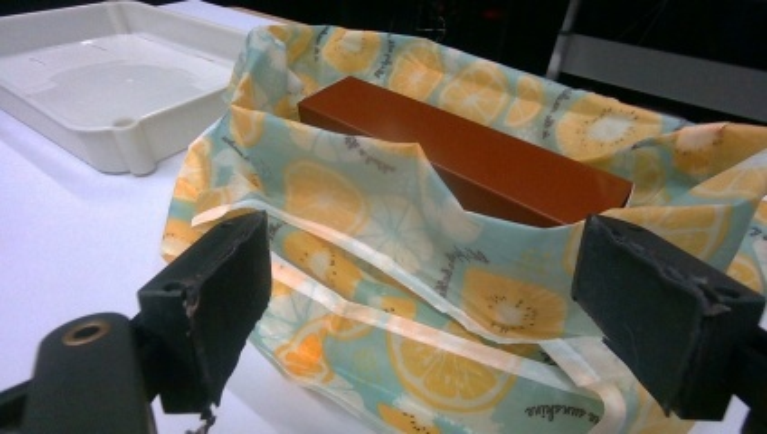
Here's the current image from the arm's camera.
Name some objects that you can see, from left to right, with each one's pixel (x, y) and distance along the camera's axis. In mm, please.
- white plastic tray: [120, 85]; 381 mm
- fruit patterned bag: [411, 310]; 171 mm
- brown box: [489, 172]; 190 mm

